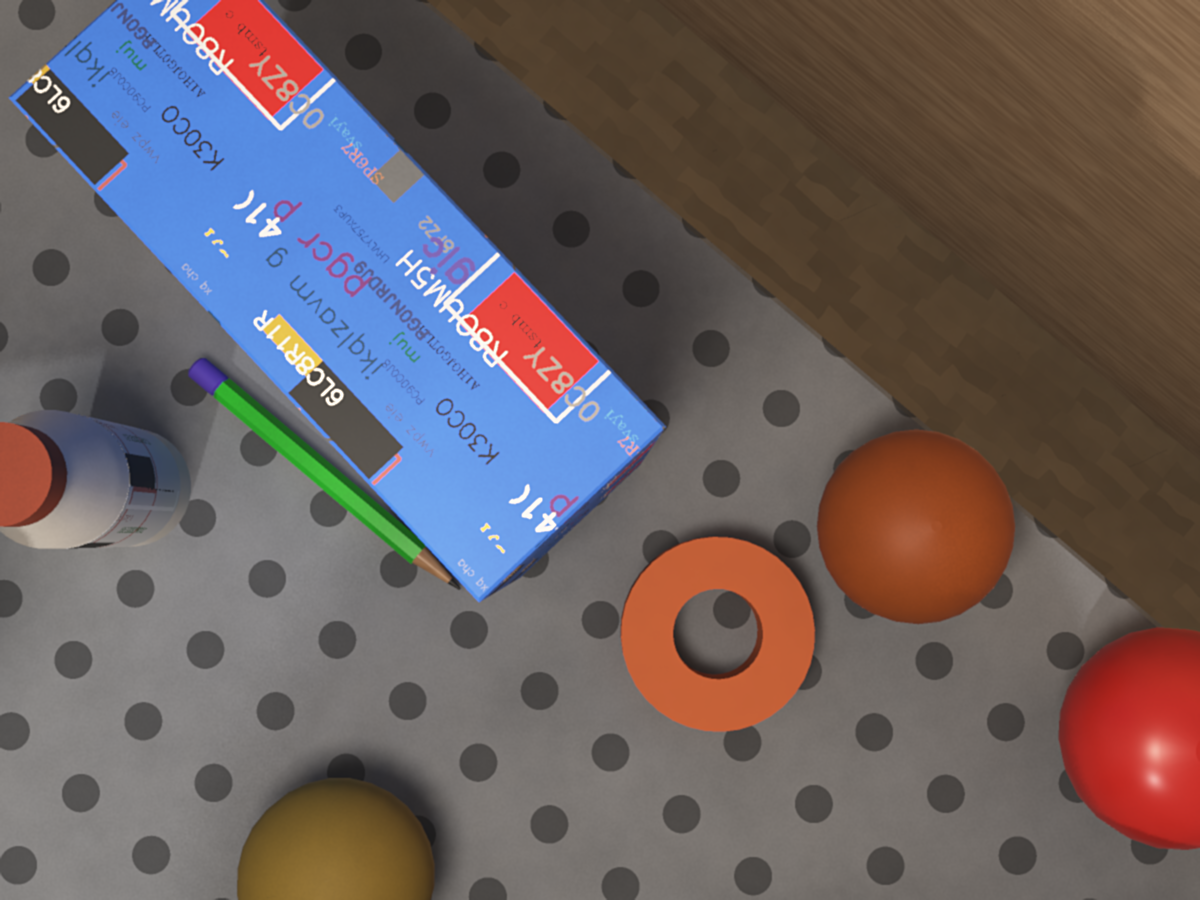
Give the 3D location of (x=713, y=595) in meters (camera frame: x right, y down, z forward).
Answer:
(0.042, 0.054, 0.564)

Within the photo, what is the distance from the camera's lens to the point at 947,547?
49.9 centimetres

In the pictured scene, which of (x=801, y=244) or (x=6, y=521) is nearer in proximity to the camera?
(x=6, y=521)

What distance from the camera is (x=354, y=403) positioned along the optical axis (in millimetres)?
363

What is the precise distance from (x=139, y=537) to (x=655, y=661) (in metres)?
0.186

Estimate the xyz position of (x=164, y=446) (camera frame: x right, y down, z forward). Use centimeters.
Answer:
(-15.6, -0.1, 54.9)

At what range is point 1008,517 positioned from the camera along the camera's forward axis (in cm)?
51.3

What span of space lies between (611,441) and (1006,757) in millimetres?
272

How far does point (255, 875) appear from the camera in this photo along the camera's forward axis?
19.75 inches

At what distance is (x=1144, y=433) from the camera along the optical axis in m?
1.232

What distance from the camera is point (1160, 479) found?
123.0 centimetres

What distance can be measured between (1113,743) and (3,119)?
45.4 centimetres

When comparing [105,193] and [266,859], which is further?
[266,859]

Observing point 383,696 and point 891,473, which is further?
point 383,696

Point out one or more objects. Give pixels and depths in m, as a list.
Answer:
- bottle [87,482]: 0.464 m

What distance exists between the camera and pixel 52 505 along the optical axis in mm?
448

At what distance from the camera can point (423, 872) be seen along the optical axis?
51.4 cm

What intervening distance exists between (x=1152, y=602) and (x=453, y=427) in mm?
993
